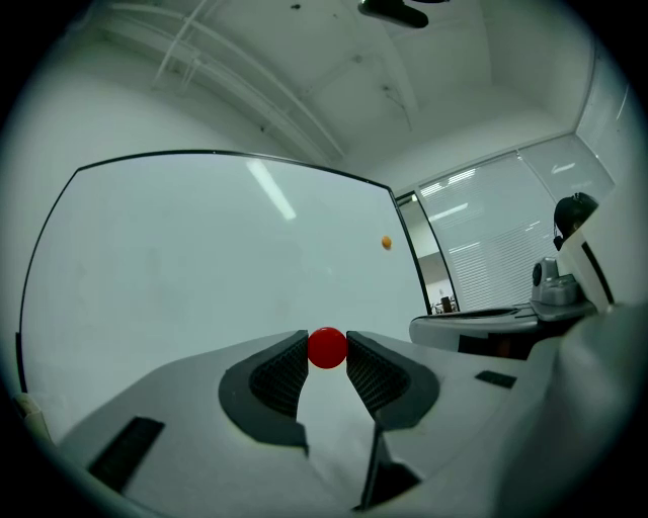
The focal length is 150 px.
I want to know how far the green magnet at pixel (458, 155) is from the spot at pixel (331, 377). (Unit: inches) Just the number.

Not in the image.

is the camera less than 5.6 inches away from the spot at pixel (337, 258)
Answer yes or no.

No.

At which pixel can you see a whiteboard, and how far away, in inches?

(204, 264), 8.2 inches

